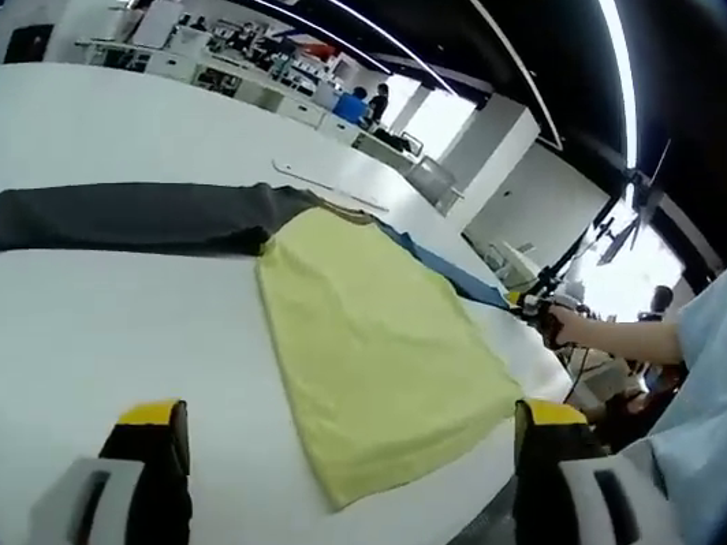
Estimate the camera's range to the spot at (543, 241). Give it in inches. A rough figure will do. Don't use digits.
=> one hundred sixty-one inches
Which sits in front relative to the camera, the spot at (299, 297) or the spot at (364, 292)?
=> the spot at (299, 297)
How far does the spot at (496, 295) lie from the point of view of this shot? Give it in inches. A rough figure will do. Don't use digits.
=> twenty-seven inches
